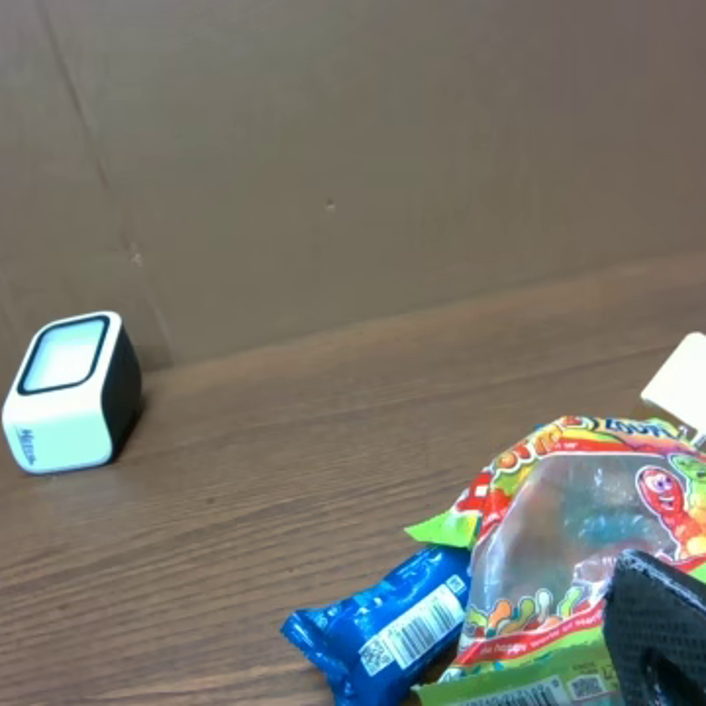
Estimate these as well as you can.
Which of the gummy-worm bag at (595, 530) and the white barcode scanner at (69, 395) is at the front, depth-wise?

gummy-worm bag

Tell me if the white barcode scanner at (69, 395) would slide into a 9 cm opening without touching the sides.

no

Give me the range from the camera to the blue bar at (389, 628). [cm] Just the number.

25.9

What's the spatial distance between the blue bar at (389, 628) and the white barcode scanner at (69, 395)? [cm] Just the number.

33.2

